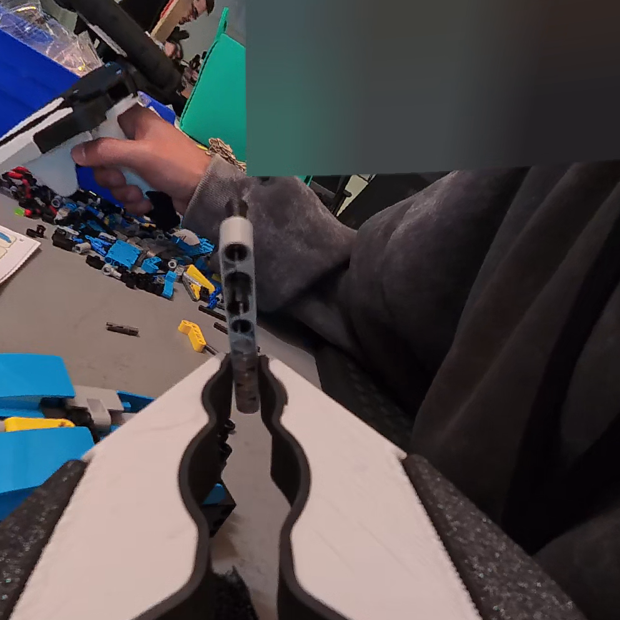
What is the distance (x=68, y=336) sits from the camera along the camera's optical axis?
310 mm

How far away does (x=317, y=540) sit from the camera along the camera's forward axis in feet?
0.239

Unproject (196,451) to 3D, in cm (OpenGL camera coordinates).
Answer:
(-2.2, -2.8, -9.2)

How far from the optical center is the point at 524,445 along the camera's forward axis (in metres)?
0.270

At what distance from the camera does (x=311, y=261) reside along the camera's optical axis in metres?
0.498

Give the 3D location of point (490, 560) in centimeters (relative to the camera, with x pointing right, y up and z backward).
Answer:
(2.7, -3.8, -7.2)

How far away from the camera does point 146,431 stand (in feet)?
0.314

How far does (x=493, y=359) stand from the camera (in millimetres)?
317

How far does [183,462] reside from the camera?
0.087 m

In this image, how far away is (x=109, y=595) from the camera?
0.060 m

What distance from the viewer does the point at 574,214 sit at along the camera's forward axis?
12.27 inches

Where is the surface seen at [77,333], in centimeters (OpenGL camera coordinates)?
(-15.4, -1.8, -31.8)
